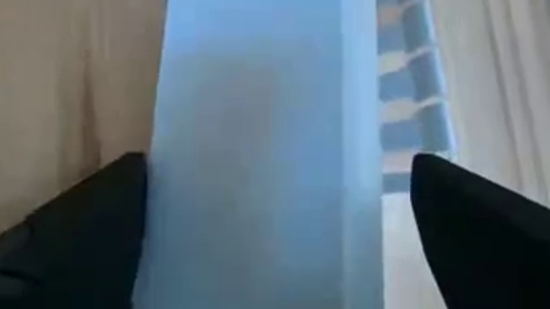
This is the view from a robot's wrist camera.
Prompt: Am I supposed to move up or down in my camera frame to point at the plain white cover strip at pixel (271, 107)?
Response: up

